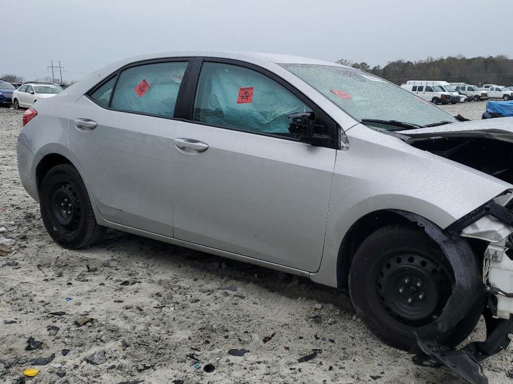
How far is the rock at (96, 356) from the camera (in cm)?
297.3
